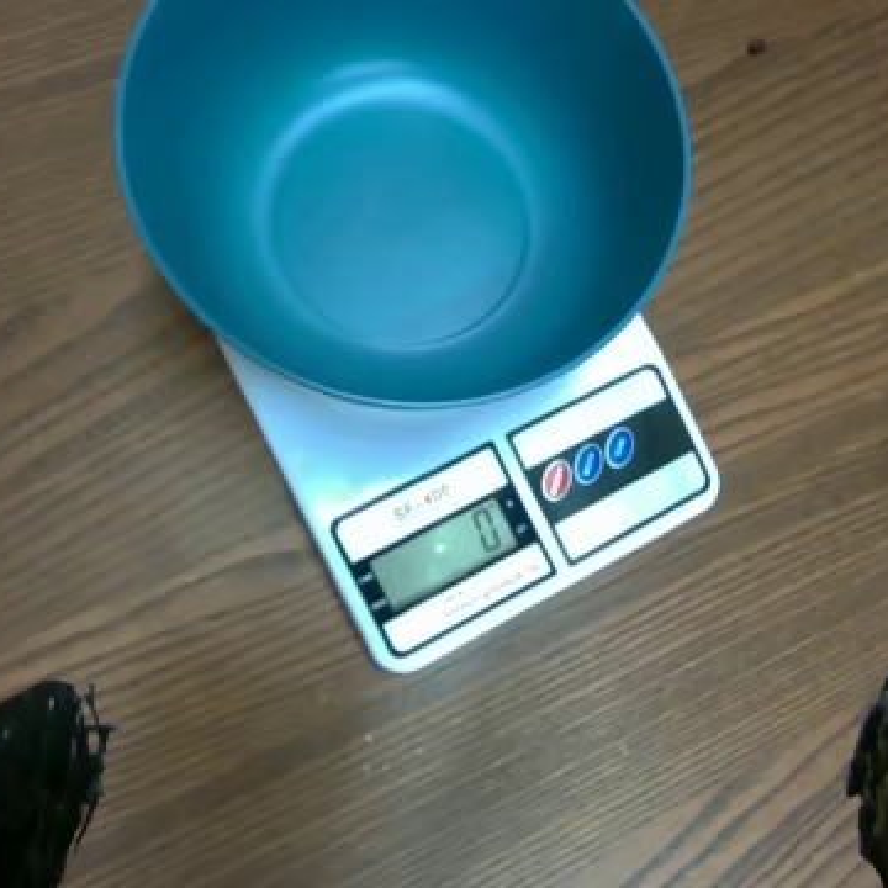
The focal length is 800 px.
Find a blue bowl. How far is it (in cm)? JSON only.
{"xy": [408, 159], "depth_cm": 29.7}
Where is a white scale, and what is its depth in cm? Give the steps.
Position in the image: (472, 504)
Endpoints: (305, 515), (656, 346)
Span in the image = √((656 - 305)² + (515 - 346)²) = 390 px
Actual span ≈ 15.0 cm
Distance from the camera = focal length · actual span / span in the image = 800 · 15.0 / 390 = 30.8 cm
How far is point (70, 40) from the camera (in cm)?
32.8
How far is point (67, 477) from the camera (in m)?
0.295
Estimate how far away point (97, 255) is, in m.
0.313
